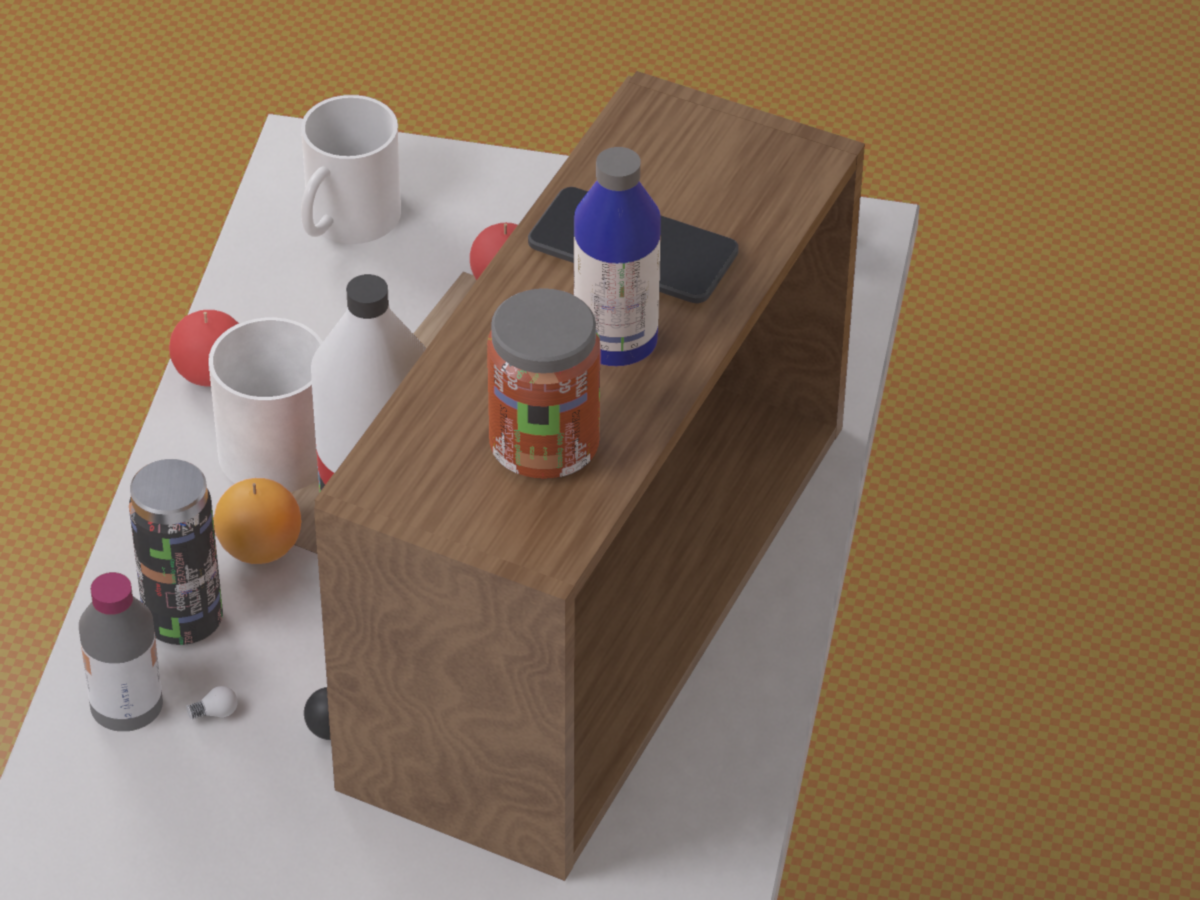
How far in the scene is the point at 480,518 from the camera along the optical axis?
2.469 m

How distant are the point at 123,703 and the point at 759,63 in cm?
171.9

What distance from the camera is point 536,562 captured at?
8.009ft

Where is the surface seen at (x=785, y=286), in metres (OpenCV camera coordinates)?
(0.144, -0.127, 2.854)

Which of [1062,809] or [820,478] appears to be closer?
[820,478]

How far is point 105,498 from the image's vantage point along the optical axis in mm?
3733

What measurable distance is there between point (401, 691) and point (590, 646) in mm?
242

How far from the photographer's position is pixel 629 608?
2.800m

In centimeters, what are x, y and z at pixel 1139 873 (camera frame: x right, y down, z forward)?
(50.2, 39.4, 341.1)

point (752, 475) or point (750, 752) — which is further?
point (752, 475)

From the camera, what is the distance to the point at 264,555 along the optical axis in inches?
110.93

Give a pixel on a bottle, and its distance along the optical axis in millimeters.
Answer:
(120, 656), 2671 millimeters

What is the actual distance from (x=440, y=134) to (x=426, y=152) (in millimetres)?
946

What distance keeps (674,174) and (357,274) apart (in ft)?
1.484

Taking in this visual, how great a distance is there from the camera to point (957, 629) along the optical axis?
11.870ft

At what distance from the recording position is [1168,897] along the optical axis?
3.392 m

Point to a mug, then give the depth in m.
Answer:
(350, 170), 3.043 m

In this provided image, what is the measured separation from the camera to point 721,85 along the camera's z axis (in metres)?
4.187

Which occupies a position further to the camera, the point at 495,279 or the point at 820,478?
the point at 820,478
